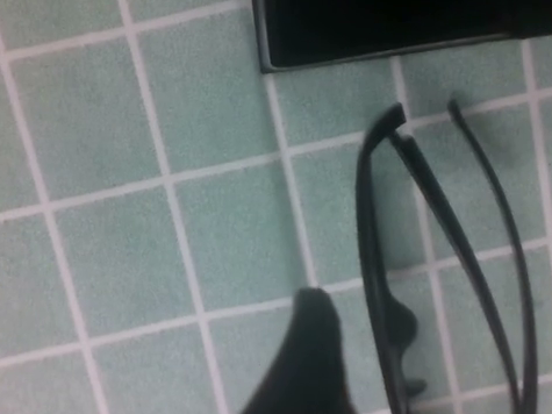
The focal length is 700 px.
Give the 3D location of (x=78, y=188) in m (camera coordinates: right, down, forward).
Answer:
(-0.065, -0.006, 0.230)

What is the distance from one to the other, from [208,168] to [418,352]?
0.321ft

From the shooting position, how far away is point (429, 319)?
0.246m

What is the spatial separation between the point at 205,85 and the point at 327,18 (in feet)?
0.161

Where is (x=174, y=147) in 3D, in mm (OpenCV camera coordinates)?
(-33, -20, 230)

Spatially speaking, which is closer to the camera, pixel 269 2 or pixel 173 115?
pixel 269 2

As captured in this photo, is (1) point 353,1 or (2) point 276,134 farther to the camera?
(2) point 276,134

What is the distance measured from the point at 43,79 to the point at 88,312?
0.078 m

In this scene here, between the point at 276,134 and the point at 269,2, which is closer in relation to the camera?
the point at 269,2

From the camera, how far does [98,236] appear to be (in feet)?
0.764

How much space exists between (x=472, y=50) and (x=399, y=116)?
3.1cm

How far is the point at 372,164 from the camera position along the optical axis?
23.5cm

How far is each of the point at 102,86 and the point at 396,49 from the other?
9.2cm

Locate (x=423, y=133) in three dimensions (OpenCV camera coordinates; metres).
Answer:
(0.049, -0.024, 0.235)

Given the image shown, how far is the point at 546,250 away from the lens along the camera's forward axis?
0.804 ft

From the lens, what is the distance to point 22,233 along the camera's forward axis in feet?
0.758

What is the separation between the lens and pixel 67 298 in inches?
9.29

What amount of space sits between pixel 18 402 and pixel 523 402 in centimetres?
17.7

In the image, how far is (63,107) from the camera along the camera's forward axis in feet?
0.737

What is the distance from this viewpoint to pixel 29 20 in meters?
0.219

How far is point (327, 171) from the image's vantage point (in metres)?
0.235
